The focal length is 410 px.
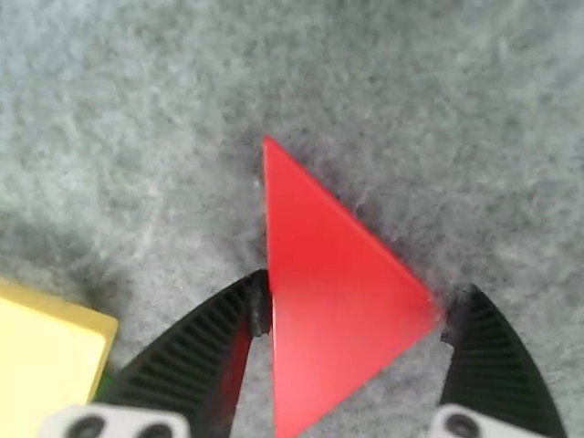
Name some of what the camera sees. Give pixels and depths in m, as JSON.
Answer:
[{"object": "red triangle", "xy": [338, 284], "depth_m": 0.108}, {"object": "yellow triangle", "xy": [46, 350], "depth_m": 0.114}]

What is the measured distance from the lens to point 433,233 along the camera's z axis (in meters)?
0.11

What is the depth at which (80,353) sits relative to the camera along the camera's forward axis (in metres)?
0.11

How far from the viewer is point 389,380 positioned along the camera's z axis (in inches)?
5.09

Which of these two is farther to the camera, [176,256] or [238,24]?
[176,256]

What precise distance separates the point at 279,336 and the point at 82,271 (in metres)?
0.06

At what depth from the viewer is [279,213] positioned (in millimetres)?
103

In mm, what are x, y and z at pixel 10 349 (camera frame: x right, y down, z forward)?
(-81, 36, 114)

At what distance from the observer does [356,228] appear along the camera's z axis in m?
0.10

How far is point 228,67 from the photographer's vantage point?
10.2 centimetres

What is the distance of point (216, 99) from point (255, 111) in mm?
10

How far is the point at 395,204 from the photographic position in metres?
0.11

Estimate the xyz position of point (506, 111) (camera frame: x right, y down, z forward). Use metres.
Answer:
(0.051, -0.026, 0.102)

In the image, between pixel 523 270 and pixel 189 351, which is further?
pixel 523 270

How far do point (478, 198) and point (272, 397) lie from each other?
0.289ft

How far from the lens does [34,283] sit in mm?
114
